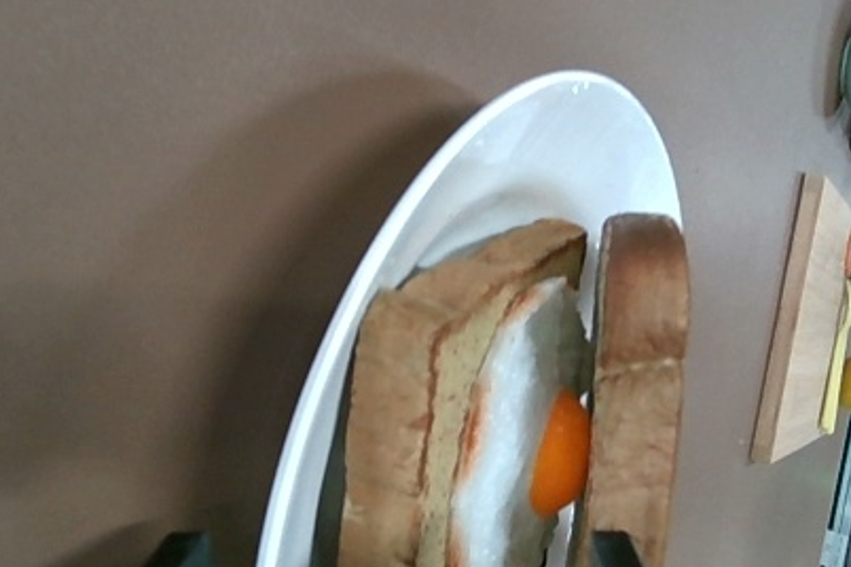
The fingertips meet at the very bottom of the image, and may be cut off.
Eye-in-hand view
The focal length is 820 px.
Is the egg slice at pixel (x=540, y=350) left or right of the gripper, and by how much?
1.3 inches right
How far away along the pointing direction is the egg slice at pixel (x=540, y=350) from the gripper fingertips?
1.8 inches
